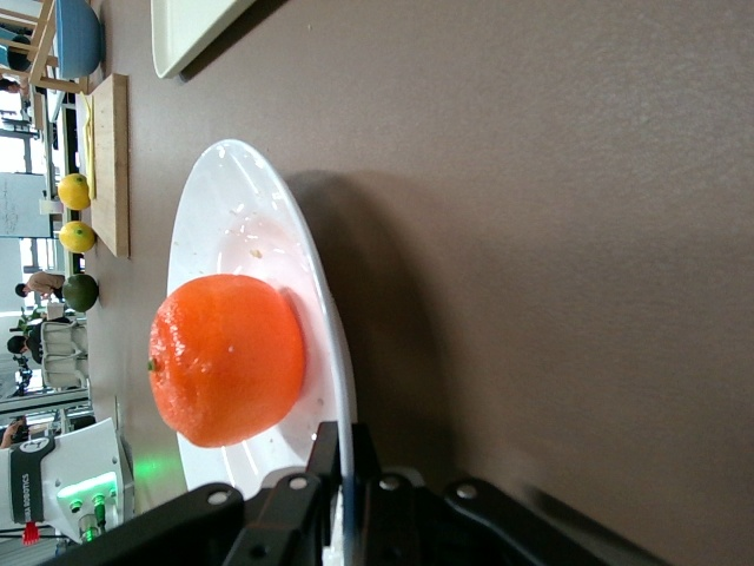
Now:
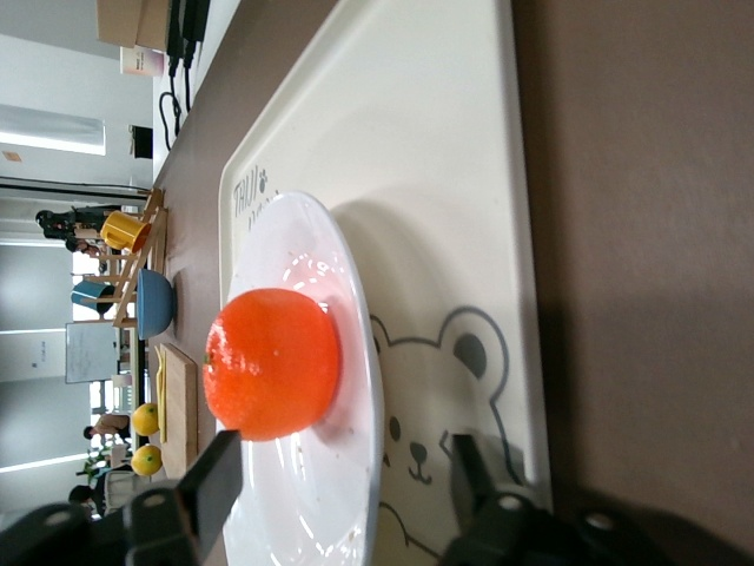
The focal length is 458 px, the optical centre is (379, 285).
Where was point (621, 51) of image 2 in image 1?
out of view
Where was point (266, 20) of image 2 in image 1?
out of view
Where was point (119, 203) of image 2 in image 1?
out of view
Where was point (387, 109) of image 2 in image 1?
out of view
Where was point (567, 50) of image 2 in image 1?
out of view
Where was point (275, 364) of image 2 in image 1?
moved
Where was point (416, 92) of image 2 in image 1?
out of view
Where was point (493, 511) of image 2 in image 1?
on the gripper
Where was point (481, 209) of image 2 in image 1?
out of view
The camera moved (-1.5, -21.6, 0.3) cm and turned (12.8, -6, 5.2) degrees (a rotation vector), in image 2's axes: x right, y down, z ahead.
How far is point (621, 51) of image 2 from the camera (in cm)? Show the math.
Match in image 1: out of view, so can't triangulate
Depth ≈ 11.5 cm
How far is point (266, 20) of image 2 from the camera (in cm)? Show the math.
Match in image 1: out of view, so can't triangulate
Depth ≈ 37.0 cm
